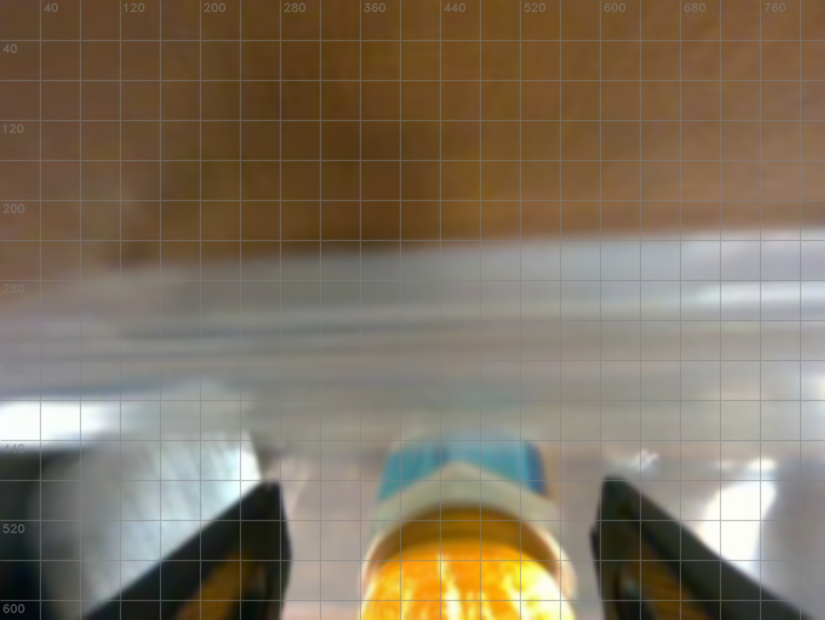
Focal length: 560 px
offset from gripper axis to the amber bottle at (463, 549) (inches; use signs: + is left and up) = [-0.1, -0.3]
